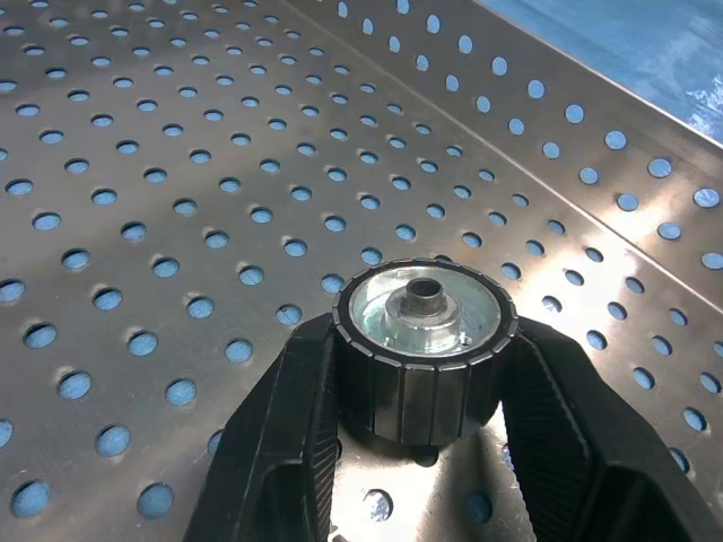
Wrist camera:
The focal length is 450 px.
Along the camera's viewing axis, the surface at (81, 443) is 0.096 m out.
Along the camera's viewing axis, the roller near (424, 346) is 0.082 m out.
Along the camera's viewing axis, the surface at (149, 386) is 0.105 m out.
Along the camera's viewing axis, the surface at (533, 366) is 0.077 m out.
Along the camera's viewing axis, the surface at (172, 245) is 0.130 m out.
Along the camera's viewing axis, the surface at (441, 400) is 0.080 m out.
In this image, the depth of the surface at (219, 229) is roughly 0.136 m.
